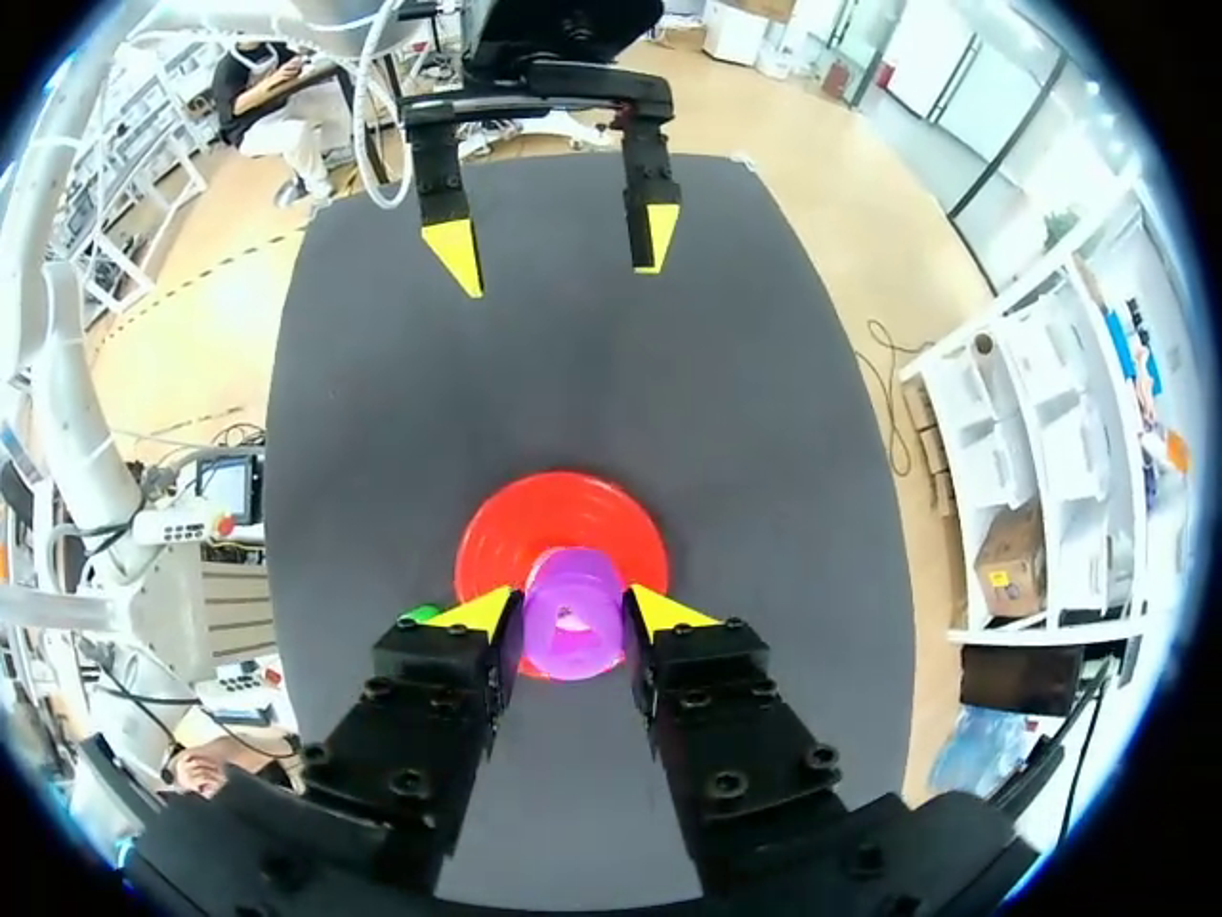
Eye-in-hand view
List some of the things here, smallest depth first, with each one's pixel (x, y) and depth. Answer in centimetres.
- red plate: [529, 516]; 31.0 cm
- cardboard box: [921, 411]; 119.1 cm

